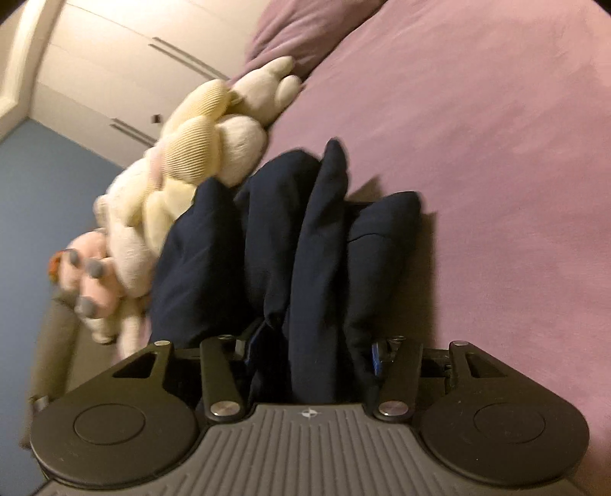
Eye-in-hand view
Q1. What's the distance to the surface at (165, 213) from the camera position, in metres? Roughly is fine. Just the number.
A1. 0.66

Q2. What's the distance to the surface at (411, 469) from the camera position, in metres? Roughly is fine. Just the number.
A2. 0.04

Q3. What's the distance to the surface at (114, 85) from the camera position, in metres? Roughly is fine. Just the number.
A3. 1.55

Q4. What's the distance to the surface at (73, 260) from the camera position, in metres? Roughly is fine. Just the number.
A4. 0.97

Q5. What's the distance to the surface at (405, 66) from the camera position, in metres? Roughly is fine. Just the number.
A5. 0.27

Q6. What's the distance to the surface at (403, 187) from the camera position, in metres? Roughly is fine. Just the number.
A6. 0.20

